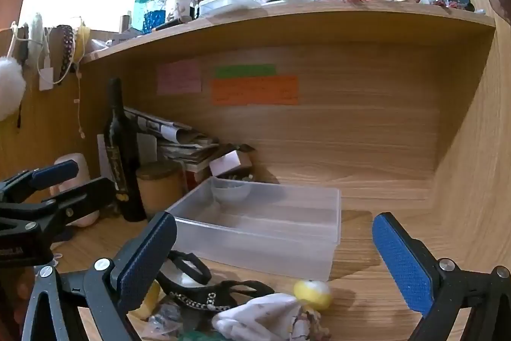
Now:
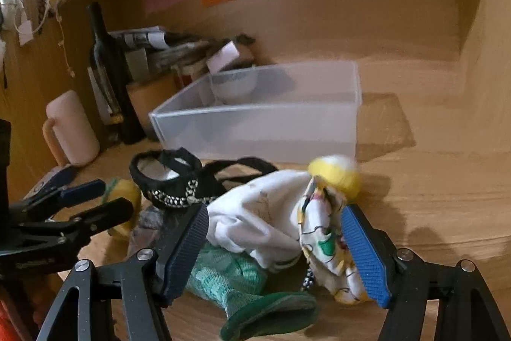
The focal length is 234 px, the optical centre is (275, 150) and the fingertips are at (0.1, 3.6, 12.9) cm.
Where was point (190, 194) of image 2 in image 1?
[210, 303]
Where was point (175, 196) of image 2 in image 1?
[197, 302]
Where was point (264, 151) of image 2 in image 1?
[255, 260]
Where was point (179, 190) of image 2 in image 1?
[201, 299]
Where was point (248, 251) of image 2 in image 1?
out of view
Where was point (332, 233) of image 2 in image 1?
[310, 339]
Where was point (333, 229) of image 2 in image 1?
[311, 336]
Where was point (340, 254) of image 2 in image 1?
out of view
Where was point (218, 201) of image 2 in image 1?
[232, 311]
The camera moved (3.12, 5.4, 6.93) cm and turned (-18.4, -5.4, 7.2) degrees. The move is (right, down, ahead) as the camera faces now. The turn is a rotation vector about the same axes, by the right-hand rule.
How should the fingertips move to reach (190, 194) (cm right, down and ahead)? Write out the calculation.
Match in image 1: (210, 303)
Lens distortion: too large to triangulate
Depth: about 15.4 cm
Right of the camera: about -5.9 cm
Down from the camera: about 3.1 cm
Offset = (right, down, depth) - fingertips = (-5.9, 3.1, 15.4) - (0.1, 3.6, 12.9) = (-6.0, -0.5, 2.5) cm
If I closed now, would that point be between the fingertips? no
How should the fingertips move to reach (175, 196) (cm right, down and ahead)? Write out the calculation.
Match in image 1: (197, 302)
Lens distortion: too large to triangulate
Depth: about 15.7 cm
Right of the camera: about -7.2 cm
Down from the camera: about 3.4 cm
Offset = (right, down, depth) - fingertips = (-7.2, 3.4, 15.7) - (0.1, 3.6, 12.9) = (-7.3, -0.2, 2.8) cm
If I closed now, would that point be between the fingertips? no
